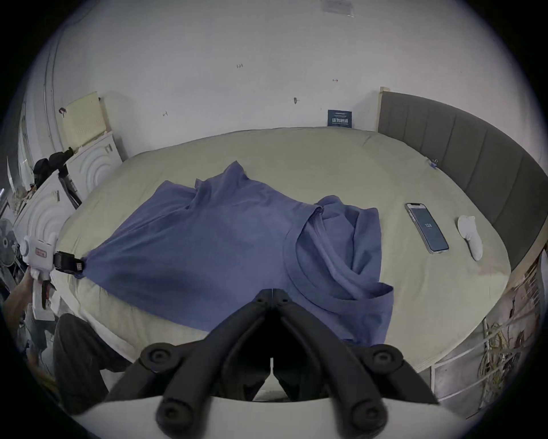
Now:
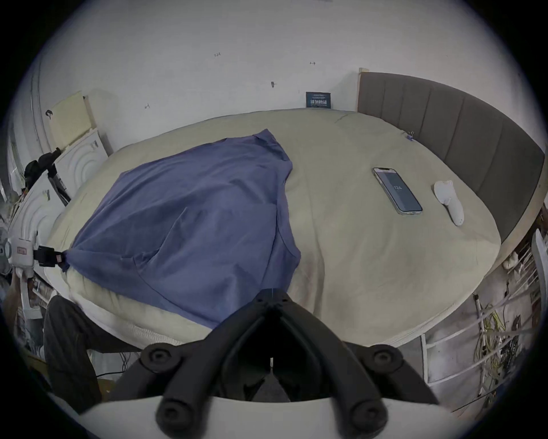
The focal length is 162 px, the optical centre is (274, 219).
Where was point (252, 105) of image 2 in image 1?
[274, 121]
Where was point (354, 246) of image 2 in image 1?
[395, 290]
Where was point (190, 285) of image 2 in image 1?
hidden
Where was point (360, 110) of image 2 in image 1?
[381, 131]
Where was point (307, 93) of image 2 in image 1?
[329, 111]
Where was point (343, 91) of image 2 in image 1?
[364, 110]
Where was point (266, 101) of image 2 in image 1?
[288, 117]
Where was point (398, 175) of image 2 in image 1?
[427, 211]
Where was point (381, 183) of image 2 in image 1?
[414, 221]
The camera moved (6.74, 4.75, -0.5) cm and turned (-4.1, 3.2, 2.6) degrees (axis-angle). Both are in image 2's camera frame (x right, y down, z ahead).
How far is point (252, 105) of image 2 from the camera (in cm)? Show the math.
Same point in image 1: (274, 121)
Lens distortion: too large to triangulate
Depth by eye ≈ 93.4 cm
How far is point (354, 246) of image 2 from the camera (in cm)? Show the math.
Same point in image 1: (395, 290)
Lens distortion: too large to triangulate
Depth by eye ≈ 21.1 cm
